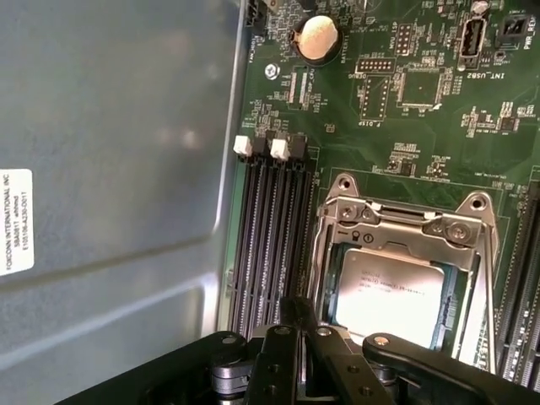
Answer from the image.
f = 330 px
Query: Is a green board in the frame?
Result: yep
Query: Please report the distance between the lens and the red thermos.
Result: not in frame
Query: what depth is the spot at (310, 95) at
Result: 16.4 cm
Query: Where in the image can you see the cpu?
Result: (392, 291)
